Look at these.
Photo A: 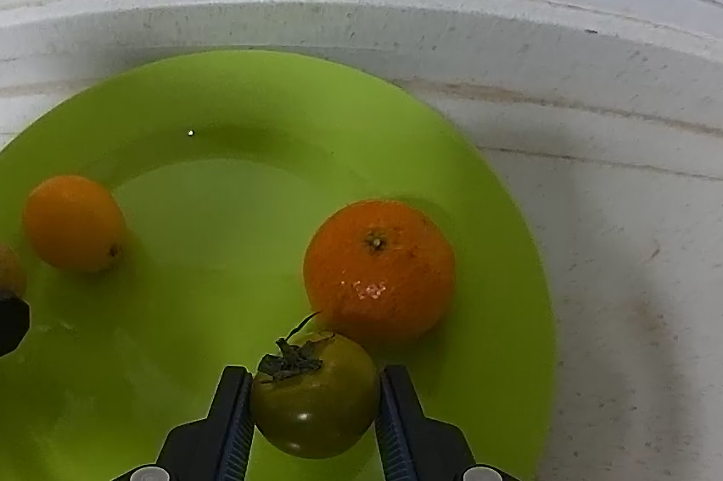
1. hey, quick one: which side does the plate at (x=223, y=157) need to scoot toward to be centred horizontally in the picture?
right
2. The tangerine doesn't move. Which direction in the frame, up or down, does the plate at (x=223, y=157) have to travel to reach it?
down
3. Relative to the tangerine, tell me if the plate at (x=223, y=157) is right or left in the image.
left
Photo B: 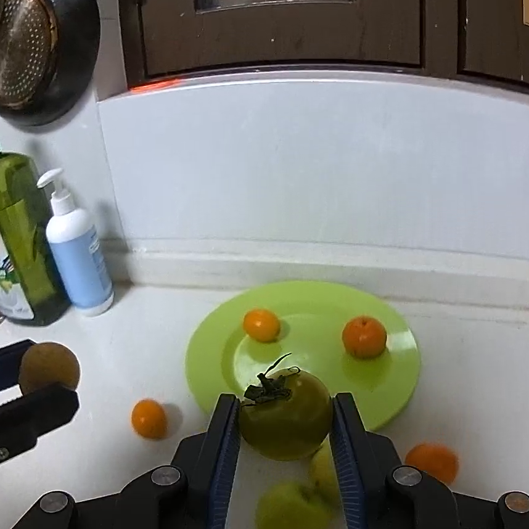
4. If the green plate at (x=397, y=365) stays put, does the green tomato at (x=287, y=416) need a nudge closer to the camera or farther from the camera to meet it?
farther
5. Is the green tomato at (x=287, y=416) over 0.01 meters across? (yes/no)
yes
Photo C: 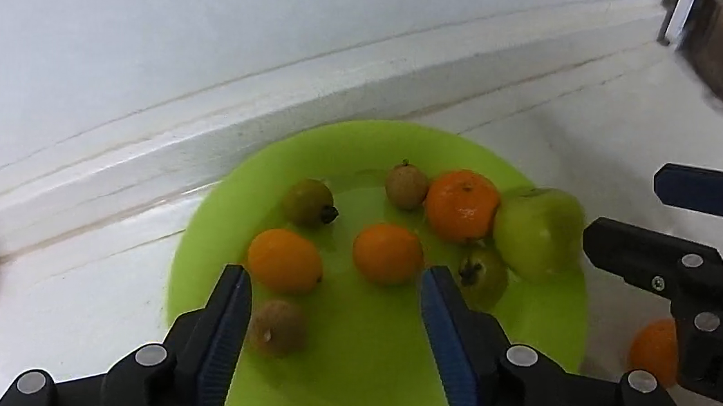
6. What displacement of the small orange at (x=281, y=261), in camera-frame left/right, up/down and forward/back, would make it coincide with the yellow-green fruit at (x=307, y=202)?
right: 0.011 meters, up: 0.027 meters, forward: 0.028 meters
